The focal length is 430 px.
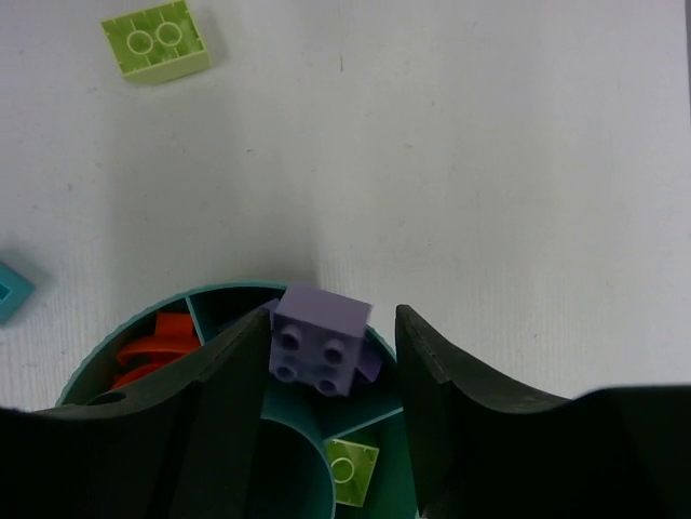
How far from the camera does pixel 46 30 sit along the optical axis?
239 mm

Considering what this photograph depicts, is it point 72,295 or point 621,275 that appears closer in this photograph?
point 72,295

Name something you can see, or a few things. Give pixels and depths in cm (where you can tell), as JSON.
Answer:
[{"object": "dish", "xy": [206, 292]}, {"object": "orange bricks", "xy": [150, 346], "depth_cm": 17.8}]

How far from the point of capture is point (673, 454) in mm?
30

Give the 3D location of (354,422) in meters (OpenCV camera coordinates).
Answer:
(0.003, 0.069, 0.184)

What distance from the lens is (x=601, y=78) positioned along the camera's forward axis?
1.017 feet

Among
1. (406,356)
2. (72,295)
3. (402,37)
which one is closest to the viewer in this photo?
(406,356)

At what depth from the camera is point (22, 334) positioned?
23.5cm

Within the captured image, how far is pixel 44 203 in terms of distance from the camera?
0.24 metres

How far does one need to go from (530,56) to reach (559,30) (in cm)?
3.2

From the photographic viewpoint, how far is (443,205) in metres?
0.28

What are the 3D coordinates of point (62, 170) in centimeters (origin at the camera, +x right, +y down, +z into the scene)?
(-16.2, -5.2, 24.0)

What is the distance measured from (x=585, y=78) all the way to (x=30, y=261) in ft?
1.25

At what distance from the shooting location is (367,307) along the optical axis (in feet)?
0.50

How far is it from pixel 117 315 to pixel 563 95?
32.9 centimetres

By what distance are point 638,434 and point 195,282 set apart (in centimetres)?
24.8

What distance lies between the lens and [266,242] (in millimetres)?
261

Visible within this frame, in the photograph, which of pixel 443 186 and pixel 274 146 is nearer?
pixel 274 146
